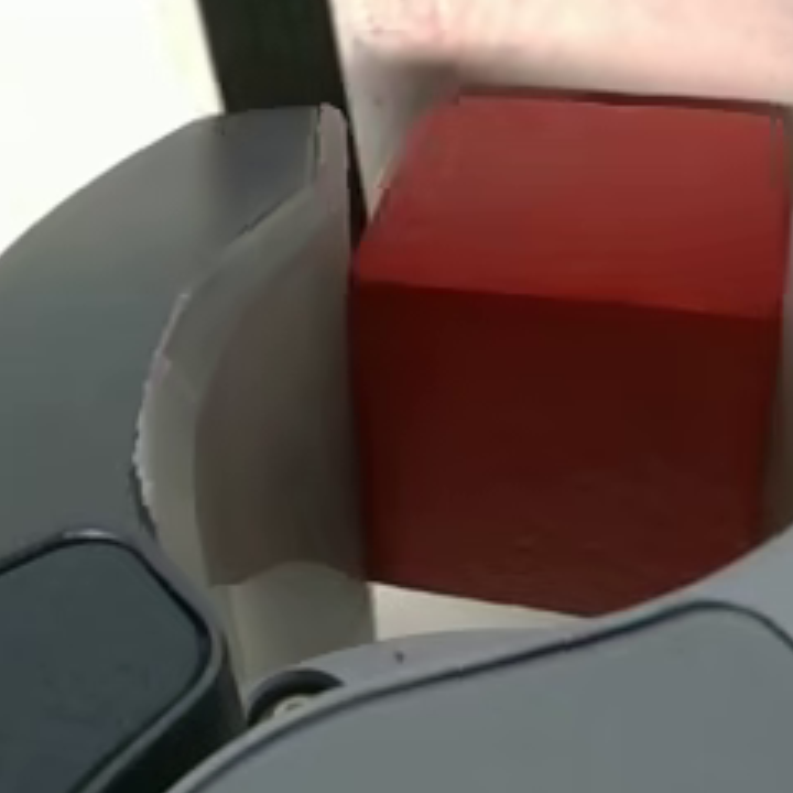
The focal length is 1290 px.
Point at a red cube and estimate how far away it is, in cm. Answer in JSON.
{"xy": [569, 265], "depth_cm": 11.9}
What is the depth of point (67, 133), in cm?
18.2
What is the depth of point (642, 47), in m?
0.149
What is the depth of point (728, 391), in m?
0.113
